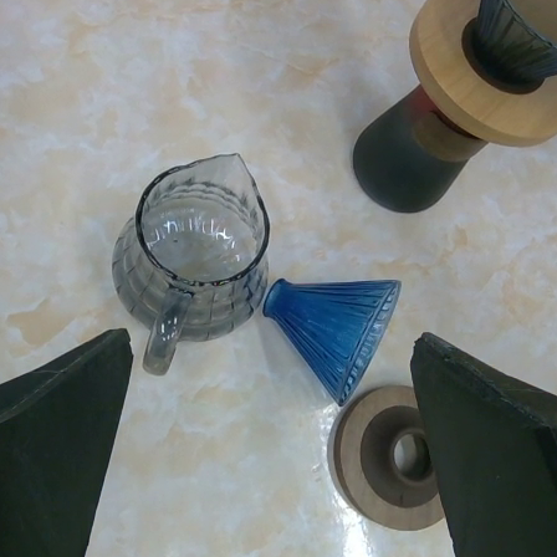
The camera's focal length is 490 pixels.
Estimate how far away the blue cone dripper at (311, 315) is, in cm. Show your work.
Real span: about 8.4 cm
Edge pixels: (268, 295), (377, 347)
Apparent span = sqrt((377 - 268)^2 + (347 - 295)^2) = 121 px
Depth = focal length * real span / apparent span = 490 * 8.4 / 121 = 34.0 cm
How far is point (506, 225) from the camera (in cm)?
44.8
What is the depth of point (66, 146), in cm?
37.2
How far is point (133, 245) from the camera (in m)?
0.287
